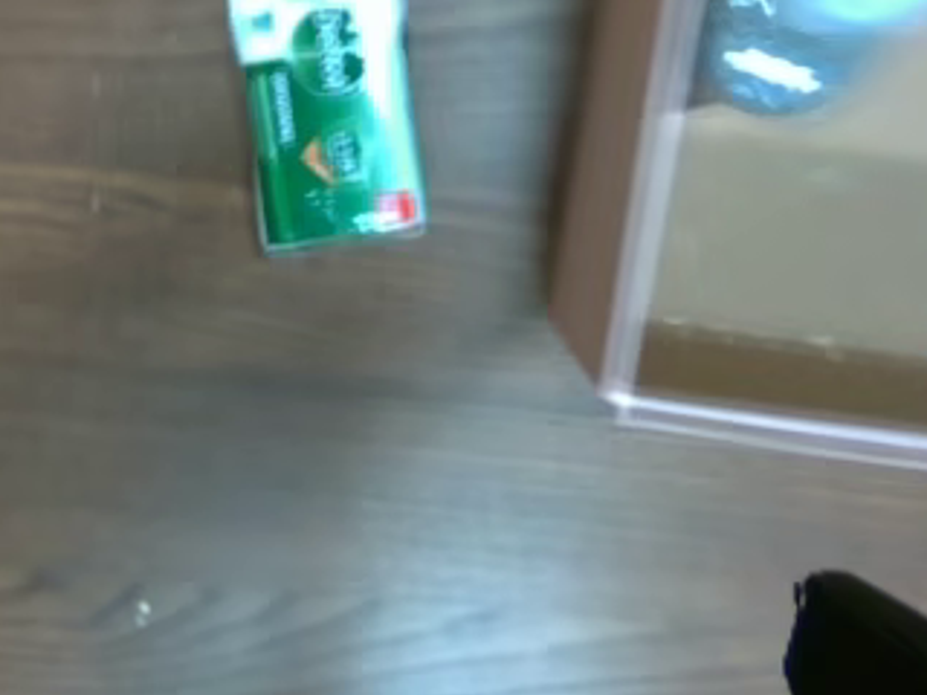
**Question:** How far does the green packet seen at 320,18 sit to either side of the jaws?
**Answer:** 15 millimeters left.

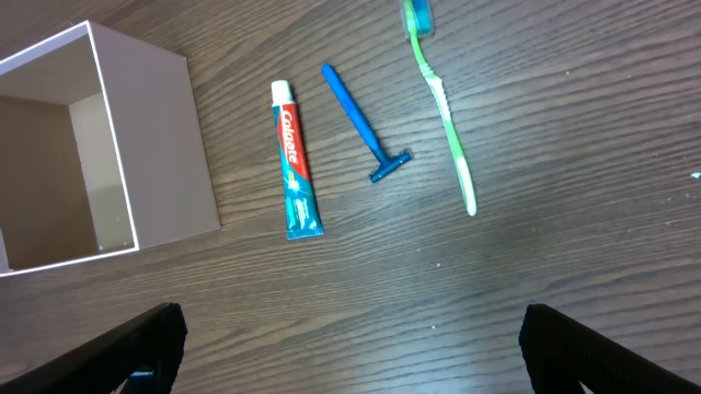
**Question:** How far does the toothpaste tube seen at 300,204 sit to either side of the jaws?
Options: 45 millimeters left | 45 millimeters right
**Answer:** 45 millimeters left

